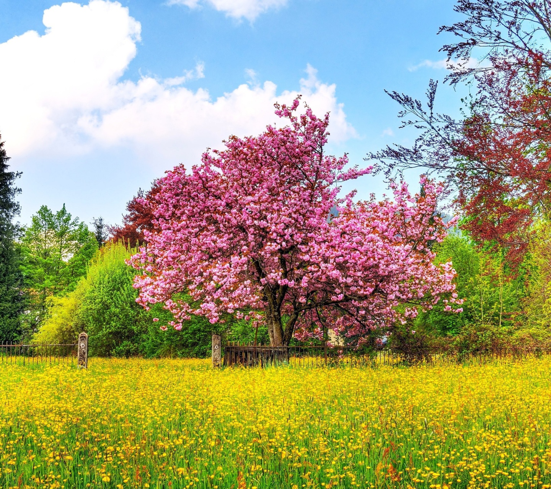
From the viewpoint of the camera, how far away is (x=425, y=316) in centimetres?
2591

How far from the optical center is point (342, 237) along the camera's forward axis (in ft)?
52.3

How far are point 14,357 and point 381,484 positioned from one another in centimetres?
1893

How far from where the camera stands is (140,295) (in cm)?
1723

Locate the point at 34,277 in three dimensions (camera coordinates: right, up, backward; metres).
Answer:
(-21.23, -2.91, -41.84)

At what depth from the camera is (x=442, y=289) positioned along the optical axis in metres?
17.2

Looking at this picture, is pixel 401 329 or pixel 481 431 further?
pixel 401 329

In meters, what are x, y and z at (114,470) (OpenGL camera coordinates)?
(-1.77, -2.49, -5.23)

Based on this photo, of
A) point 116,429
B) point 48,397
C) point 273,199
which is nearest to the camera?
point 116,429

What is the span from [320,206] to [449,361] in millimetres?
7082

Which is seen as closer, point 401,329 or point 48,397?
point 48,397

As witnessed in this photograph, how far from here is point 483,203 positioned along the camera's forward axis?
12156 millimetres

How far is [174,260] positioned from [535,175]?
38.1ft

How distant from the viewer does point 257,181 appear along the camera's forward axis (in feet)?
55.9

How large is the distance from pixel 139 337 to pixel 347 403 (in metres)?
22.9

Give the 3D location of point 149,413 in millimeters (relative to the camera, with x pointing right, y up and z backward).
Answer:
(-1872, -2500, -7039)

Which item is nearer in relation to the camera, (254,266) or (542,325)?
(254,266)

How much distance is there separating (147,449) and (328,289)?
11.6 metres

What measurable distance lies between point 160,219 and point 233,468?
13.2m

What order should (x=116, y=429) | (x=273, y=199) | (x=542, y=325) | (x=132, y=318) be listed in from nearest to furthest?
(x=116, y=429) → (x=273, y=199) → (x=542, y=325) → (x=132, y=318)

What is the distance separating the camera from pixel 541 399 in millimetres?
8273

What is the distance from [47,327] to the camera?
3038 cm

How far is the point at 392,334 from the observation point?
17.0m
